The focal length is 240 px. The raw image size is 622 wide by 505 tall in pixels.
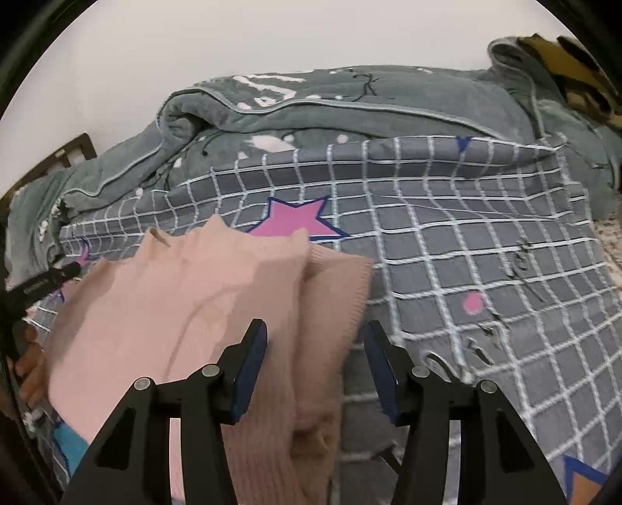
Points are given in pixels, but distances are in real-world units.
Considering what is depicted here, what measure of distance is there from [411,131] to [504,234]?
0.563 ft

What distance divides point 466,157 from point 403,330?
237mm

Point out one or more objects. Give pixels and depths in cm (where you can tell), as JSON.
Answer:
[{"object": "bedspread", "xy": [467, 233], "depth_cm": 20.9}, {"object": "sweater", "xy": [218, 303]}]

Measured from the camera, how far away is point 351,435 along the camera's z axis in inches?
4.39

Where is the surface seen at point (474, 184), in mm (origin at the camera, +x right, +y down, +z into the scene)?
(229, -115, 276)

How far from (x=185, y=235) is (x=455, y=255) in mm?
319

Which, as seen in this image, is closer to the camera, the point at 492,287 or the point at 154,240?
the point at 492,287

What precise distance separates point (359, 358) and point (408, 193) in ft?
0.74

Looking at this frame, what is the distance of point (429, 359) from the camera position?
0.445 feet

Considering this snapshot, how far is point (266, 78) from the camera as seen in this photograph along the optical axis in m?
0.38

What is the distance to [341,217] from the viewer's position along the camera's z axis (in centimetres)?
26.3

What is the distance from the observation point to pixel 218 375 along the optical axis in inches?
2.82

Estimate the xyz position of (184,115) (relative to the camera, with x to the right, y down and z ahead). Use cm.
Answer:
(-22.5, -25.6, 30.7)

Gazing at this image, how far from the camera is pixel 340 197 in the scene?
293mm

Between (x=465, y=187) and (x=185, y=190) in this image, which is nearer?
(x=465, y=187)

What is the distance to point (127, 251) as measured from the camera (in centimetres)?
30.4

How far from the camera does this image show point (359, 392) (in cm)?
13.2

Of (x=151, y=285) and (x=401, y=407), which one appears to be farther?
(x=151, y=285)
